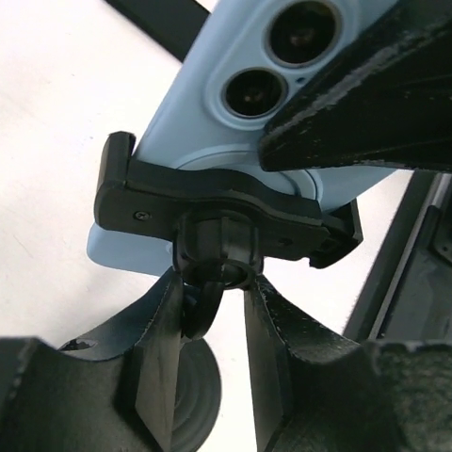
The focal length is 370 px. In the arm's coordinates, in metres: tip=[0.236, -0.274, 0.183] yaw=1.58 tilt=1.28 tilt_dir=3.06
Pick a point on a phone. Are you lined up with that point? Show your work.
Phone: at (256, 51)
Spot straight below the gripper: (213, 274)
Offset right in the image ≈ -0.013 m, after correcting for the viewing angle (in raw pixels, the point is right of the landing spot)
Offset up in the image ≈ 0.031 m
Image right, in the arm's axes = (cos(yaw), sin(yaw)) = (cos(1.58), sin(1.58)) = (-0.009, 1.000)
Image up, in the arm's axes = (-sin(yaw), cos(yaw)) = (-1.000, -0.009)
Move = offset right * image right + offset up * image up = -0.013 * (-0.009, 1.000) + 0.031 * (-1.000, -0.009) = (-0.031, -0.013) m
New position = tip + move = (0.236, -0.274) + (-0.031, -0.013) = (0.205, -0.287) m
Distance to move = sqrt((-0.031)^2 + (-0.013)^2) = 0.034 m
Lined up (within 0.02 m)? 0.034 >= 0.02, so no
